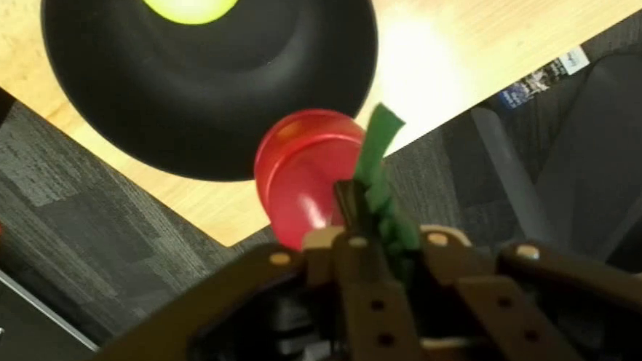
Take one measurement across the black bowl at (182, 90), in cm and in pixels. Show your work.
True size ≈ 17.0 cm
Edges: (49, 60), (375, 60)
Size in pixels = 375 − 49 = 326 px
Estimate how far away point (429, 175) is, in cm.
127.9
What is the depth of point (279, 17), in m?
0.321
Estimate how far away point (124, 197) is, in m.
1.398
